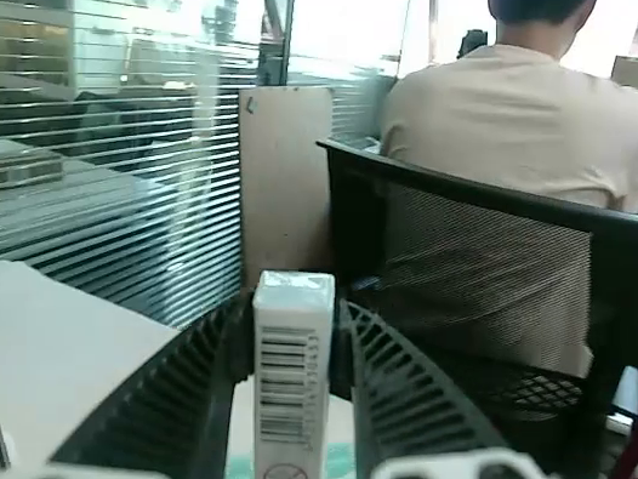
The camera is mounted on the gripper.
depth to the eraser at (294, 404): 13 cm
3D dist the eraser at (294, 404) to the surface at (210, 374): 4 cm
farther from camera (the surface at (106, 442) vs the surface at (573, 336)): the surface at (573, 336)
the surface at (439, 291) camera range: 85 cm
